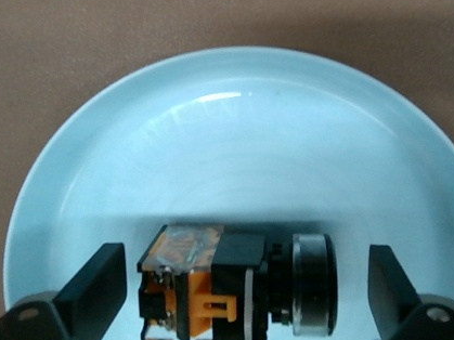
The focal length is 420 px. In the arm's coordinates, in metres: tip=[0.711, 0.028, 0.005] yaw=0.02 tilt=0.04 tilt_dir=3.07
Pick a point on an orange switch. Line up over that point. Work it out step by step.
Orange switch: pixel (232, 285)
Where the gripper would land: (246, 268)
Offset right in the picture: about -0.002 m
Offset up in the picture: about 0.007 m, ignoring height (the point only appears below the landing spot because of the viewpoint)
Picture right, in the arm's axes = (cos(yaw), sin(yaw)) = (cos(0.02), sin(0.02)) = (1.000, 0.020)
Picture up, in the arm's axes = (-sin(yaw), cos(yaw)) = (-0.020, 1.000)
Move = offset right * picture right + offset up * picture up = -0.002 * (1.000, 0.020) + 0.007 * (-0.020, 1.000) = (-0.002, 0.007) m
Goal = tip + move = (0.711, 0.028) + (-0.002, 0.007) = (0.709, 0.035) m
Distance to move = sqrt((-0.002)^2 + 0.007^2) = 0.007 m
Already lined up (within 0.02 m)? 0.007 < 0.02, so yes
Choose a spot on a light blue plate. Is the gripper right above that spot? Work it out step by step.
Light blue plate: pixel (248, 115)
Where the gripper would land: (246, 268)
Offset right in the picture: about 0.002 m
Offset up in the picture: about 0.060 m
Picture right, in the arm's axes = (cos(yaw), sin(yaw)) = (cos(0.02), sin(0.02)) = (1.000, 0.020)
Picture up, in the arm's axes = (-sin(yaw), cos(yaw)) = (-0.020, 1.000)
Move = offset right * picture right + offset up * picture up = 0.002 * (1.000, 0.020) + 0.060 * (-0.020, 1.000) = (0.001, 0.060) m
Goal = tip + move = (0.711, 0.028) + (0.001, 0.060) = (0.712, 0.088) m
Distance to move = sqrt(0.001^2 + 0.060^2) = 0.060 m
Lined up (within 0.02 m)? 0.060 >= 0.02, so no
